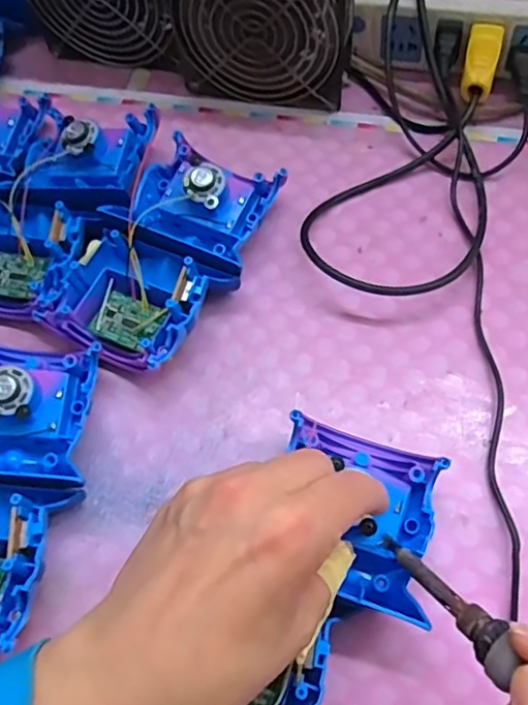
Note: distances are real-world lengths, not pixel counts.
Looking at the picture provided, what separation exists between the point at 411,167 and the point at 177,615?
34.1cm

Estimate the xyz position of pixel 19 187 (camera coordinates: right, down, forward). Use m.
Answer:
(-0.157, -0.105, 0.414)

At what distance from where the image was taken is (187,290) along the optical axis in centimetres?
36.3

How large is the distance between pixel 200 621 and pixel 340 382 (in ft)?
0.629

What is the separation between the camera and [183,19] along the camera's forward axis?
0.435 meters

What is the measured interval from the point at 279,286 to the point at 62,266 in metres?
0.132

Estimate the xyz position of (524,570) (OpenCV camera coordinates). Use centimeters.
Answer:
(13.1, 11.0, 30.8)

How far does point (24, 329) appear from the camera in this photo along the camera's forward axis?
413 millimetres

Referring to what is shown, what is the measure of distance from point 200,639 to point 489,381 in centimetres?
23.1

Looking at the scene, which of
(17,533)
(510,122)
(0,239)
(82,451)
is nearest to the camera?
(17,533)

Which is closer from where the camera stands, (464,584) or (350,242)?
(464,584)

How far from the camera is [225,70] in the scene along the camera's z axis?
1.516 feet

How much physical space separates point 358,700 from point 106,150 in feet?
1.174

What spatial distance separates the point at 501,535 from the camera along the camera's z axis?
0.317 meters

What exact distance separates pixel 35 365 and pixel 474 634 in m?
0.270

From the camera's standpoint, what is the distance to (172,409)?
0.368 metres

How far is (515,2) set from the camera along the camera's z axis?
427 millimetres

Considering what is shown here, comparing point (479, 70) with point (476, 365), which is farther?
point (479, 70)

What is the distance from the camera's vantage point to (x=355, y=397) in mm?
361

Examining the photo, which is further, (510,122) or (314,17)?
(510,122)

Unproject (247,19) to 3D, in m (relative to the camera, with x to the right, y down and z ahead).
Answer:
(-0.011, -0.219, 0.421)

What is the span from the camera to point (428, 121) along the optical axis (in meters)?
0.460

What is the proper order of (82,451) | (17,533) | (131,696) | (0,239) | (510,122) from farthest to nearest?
(510,122)
(0,239)
(82,451)
(17,533)
(131,696)
